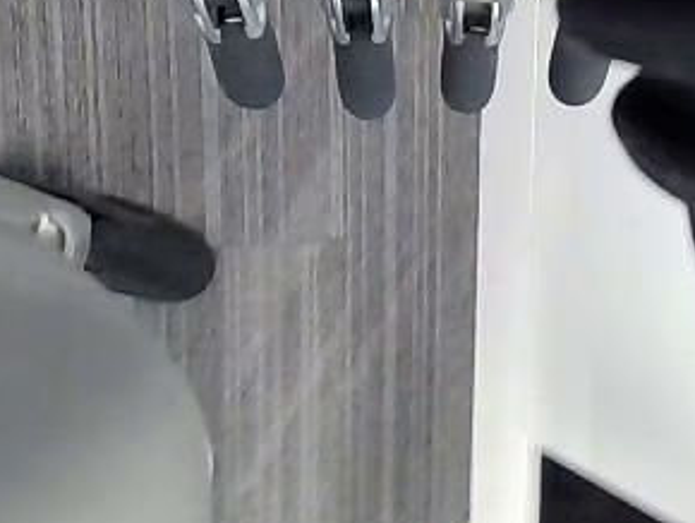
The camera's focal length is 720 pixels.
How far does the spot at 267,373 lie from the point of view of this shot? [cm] Around 72 centimetres.
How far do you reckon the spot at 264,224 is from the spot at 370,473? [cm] I get 29 centimetres.
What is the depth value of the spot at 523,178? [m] I'd estimate 0.75 metres.
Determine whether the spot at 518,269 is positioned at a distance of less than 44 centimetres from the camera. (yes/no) no
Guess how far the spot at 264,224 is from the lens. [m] I'd estimate 0.68 metres.
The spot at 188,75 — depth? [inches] Roughly 25 inches from the viewpoint.
